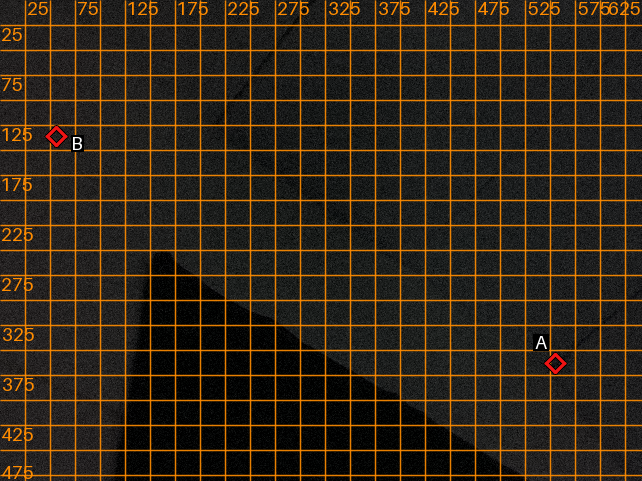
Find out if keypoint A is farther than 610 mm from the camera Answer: Yes.
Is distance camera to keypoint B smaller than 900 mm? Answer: Yes.
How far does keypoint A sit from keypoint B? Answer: 945 mm.
